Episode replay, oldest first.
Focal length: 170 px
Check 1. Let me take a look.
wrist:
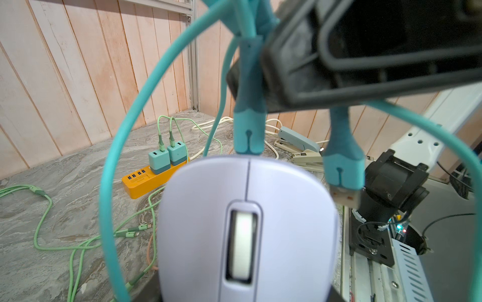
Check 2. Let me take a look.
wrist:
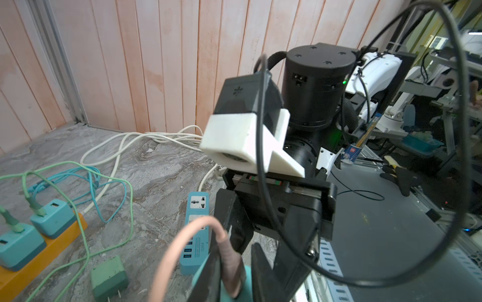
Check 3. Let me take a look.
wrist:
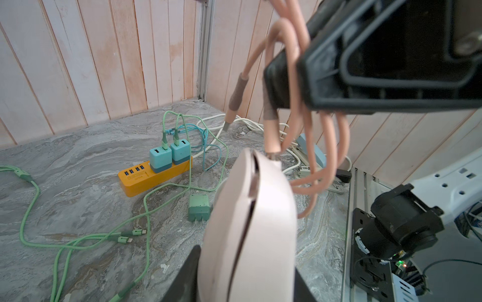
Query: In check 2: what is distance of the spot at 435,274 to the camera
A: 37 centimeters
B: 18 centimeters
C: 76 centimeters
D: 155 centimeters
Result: A
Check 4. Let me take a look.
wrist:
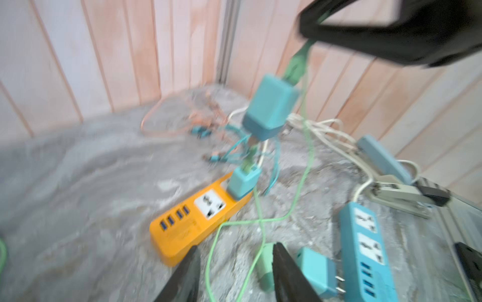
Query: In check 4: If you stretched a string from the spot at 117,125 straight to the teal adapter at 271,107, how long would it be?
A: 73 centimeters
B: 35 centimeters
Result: B
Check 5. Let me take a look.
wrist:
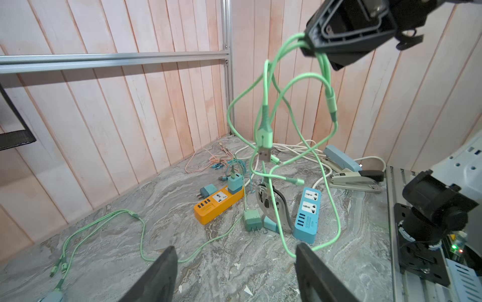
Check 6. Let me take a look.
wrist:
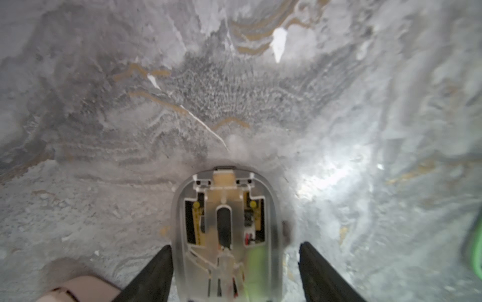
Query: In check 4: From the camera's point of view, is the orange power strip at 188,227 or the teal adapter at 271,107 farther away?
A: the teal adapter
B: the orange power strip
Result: B
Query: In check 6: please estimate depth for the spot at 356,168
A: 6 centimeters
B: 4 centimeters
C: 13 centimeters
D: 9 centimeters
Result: D
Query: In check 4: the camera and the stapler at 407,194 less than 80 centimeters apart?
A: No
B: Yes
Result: B
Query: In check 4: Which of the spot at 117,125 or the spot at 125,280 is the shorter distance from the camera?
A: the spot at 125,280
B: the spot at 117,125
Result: A
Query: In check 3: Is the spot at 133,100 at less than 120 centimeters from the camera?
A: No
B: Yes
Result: B
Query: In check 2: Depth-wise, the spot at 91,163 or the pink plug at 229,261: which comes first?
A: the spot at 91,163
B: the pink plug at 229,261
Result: B
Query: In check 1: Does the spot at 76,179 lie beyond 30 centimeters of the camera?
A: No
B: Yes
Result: B
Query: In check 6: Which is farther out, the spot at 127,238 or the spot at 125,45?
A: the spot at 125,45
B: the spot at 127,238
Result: B
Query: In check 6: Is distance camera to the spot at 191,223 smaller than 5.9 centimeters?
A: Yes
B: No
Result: B
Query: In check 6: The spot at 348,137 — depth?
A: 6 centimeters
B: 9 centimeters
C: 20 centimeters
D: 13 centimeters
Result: B
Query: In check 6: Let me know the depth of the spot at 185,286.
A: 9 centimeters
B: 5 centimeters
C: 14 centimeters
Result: A
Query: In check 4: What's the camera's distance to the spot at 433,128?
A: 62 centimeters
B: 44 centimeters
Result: B
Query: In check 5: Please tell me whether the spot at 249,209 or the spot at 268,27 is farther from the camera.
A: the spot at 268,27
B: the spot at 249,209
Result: A
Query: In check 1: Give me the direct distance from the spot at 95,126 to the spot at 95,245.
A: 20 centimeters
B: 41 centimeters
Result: B
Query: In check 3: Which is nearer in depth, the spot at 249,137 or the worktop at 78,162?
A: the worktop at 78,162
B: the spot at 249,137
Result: A
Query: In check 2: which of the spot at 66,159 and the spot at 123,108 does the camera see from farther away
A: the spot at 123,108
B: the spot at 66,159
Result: A
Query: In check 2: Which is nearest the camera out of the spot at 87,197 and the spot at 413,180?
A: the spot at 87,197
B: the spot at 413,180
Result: A
